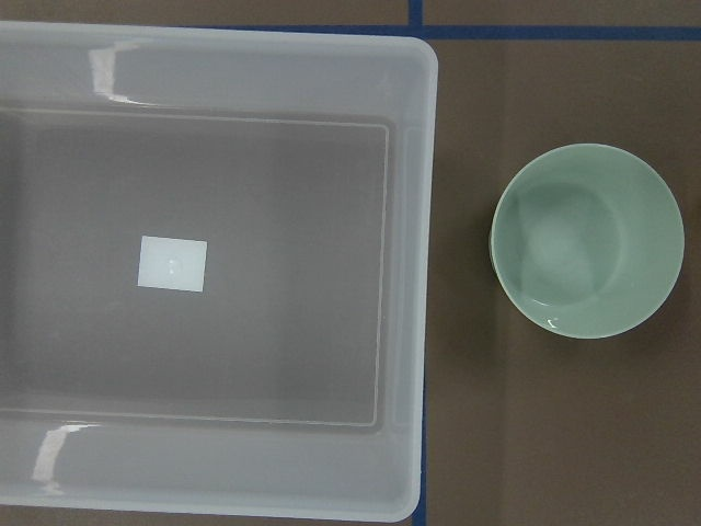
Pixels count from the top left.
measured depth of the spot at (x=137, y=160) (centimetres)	35.1
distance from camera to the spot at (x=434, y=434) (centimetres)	35.1
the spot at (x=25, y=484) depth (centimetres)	27.3
